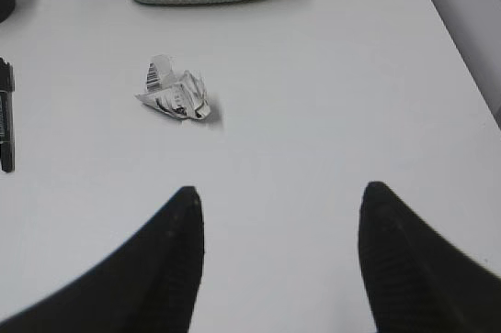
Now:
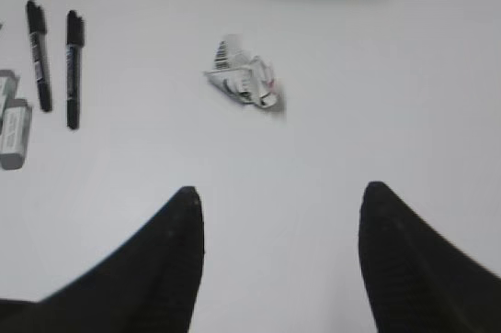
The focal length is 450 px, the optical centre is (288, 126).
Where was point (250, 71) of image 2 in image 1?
[181, 86]
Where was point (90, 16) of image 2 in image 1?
[17, 61]
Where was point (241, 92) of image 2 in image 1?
[175, 108]
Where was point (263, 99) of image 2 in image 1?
[198, 111]
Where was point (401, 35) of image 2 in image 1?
[324, 35]
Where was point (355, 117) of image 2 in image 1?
[290, 116]
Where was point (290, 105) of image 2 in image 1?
[226, 113]
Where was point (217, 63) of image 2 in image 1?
[148, 86]
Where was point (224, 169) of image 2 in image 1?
[167, 183]
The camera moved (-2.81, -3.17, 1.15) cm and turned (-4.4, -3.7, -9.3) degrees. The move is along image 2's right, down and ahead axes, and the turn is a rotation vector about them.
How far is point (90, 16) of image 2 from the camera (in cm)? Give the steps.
In image 1: (17, 61)
Lens distortion: small
Corrected for the turn = (17, 61) rotated by (4.4, 3.7, 9.3) degrees = (67, -12)
Parallax in y = -12 − 16 = -28 px
Pixels from centre = -12 − 126 = -138 px
Depth = (focal length × move down − pixels from centre × move ahead) / parallax = (450 × (-3.17) − (-138) × 1.15) / (-28) = (-1426.5 − (-158.7)) / (-28) = -1267.8 / (-28) = 45.3 cm
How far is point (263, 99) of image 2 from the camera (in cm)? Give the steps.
In image 1: (198, 111)
Lens distortion: small
Corrected for the turn = (198, 111) rotated by (4.4, 3.7, 9.3) degrees = (234, 65)
Parallax in y = 65 − 99 = -34 px
Pixels from centre = 65 − 126 = -61 px
Depth = (focal length × move down − pixels from centre × move ahead) / parallax = (450 × (-3.17) − (-61) × 1.15) / (-34) = (-1426.5 − (-70.15)) / (-34) = -1356.35 / (-34) = 39.9 cm
